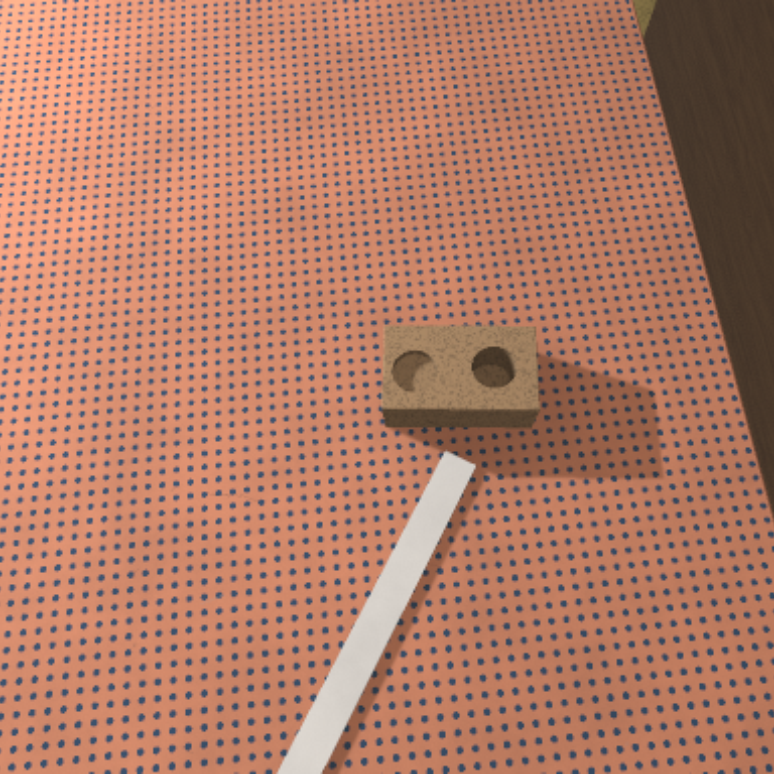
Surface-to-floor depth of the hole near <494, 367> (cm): 2.8 cm
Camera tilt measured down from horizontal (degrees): 70°
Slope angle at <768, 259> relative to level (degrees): 90°
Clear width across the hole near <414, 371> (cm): 2.6 cm
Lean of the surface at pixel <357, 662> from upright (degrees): 90°
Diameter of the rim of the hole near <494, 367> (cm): 2.6 cm
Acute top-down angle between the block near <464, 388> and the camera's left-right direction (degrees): 2°
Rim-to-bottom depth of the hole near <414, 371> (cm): 0.6 cm
